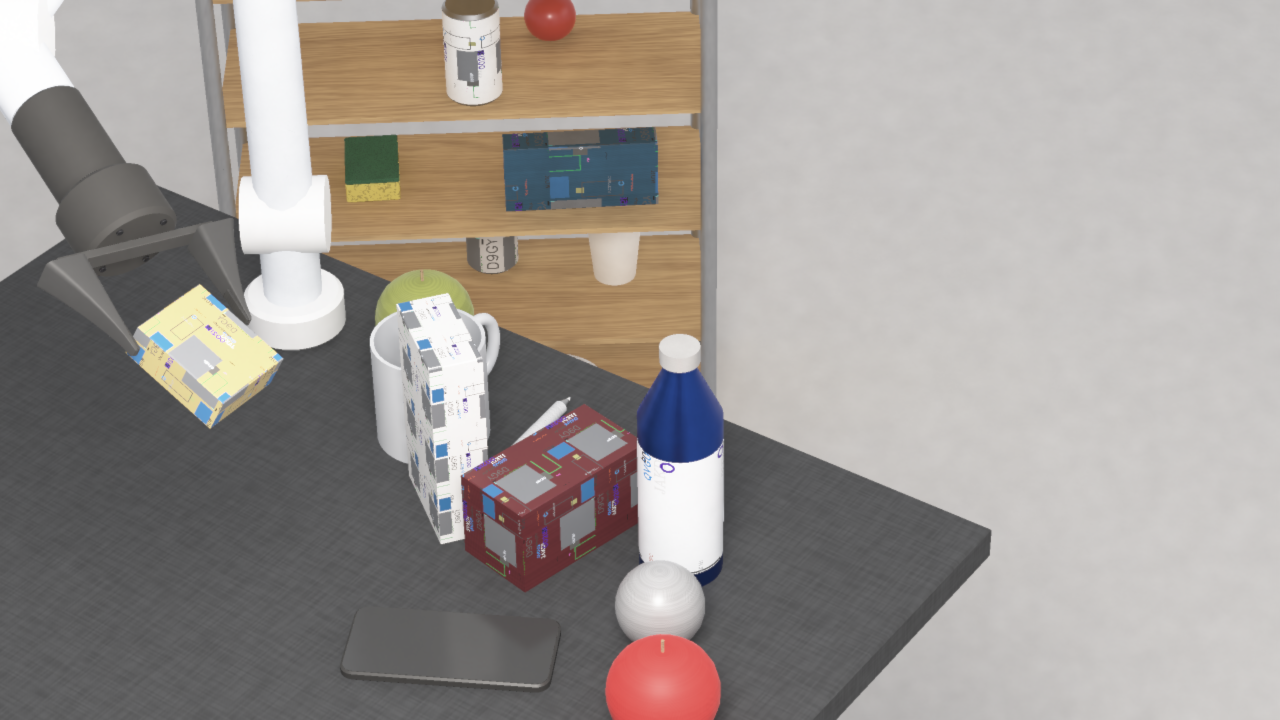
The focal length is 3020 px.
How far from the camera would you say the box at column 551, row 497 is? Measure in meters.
Around 2.26m.
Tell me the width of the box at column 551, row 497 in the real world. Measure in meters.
Around 0.10m.
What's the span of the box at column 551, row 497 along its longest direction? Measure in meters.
Around 0.15m.
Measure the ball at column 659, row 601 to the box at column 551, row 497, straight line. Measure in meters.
Around 0.13m.
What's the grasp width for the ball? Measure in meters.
Around 0.07m.
